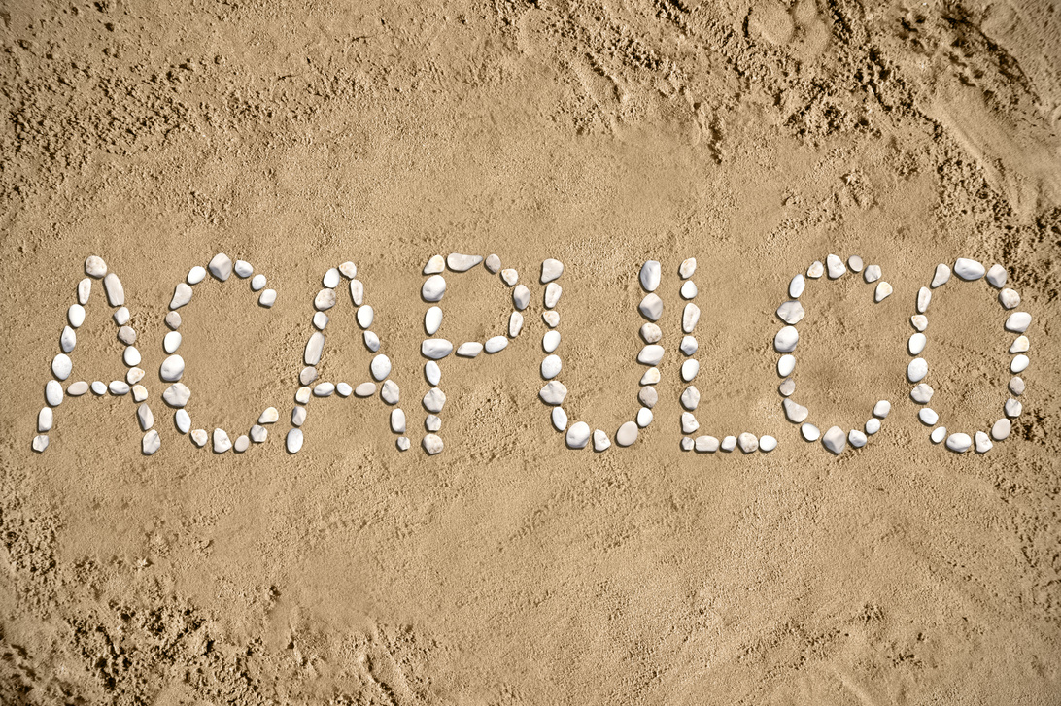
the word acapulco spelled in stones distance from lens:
4 feet
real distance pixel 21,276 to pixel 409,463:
2 feet
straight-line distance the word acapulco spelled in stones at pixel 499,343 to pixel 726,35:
2 feet
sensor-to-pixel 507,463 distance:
4 feet
